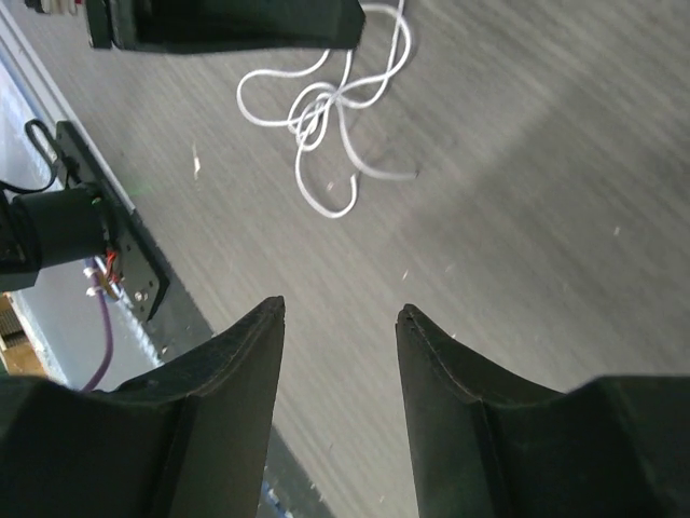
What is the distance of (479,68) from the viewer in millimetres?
149

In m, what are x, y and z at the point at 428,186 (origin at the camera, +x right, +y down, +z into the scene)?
(0.034, -0.030, 0.174)

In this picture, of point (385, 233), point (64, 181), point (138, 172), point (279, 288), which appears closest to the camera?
point (385, 233)

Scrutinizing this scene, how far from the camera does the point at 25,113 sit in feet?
1.501

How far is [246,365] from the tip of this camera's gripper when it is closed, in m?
0.060

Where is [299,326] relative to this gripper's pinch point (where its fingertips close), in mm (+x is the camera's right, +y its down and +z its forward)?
(-26, 23, 104)

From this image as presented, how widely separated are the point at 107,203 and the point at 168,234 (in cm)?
8.2

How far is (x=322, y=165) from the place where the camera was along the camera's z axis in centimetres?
20.8

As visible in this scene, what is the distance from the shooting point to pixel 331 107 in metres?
0.196

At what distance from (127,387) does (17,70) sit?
1.773 feet

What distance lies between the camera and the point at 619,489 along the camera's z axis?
3.4 centimetres

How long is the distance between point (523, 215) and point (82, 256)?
0.362 meters

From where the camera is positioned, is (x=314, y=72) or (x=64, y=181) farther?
(x=64, y=181)

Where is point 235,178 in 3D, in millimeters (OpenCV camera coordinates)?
(-67, -48, 256)

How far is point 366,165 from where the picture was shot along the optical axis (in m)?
0.192

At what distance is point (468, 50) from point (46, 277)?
64.0 centimetres

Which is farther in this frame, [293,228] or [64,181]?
[64,181]

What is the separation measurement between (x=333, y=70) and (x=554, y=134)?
0.329 feet

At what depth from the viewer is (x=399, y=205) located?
186 mm

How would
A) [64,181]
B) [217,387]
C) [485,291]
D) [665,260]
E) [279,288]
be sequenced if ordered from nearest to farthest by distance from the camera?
[217,387] < [665,260] < [485,291] < [279,288] < [64,181]

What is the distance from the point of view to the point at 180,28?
4.52 inches

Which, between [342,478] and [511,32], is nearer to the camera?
[511,32]

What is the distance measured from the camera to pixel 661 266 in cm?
13.0

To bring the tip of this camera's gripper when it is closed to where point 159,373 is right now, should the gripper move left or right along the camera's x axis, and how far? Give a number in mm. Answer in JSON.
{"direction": "left", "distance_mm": 34}

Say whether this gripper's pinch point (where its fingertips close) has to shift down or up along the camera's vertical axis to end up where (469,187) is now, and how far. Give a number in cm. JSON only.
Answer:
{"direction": "up", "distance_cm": 4.6}

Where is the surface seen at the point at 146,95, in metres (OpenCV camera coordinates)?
(-0.143, -0.116, 0.298)

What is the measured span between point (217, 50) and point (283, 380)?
21.2 centimetres
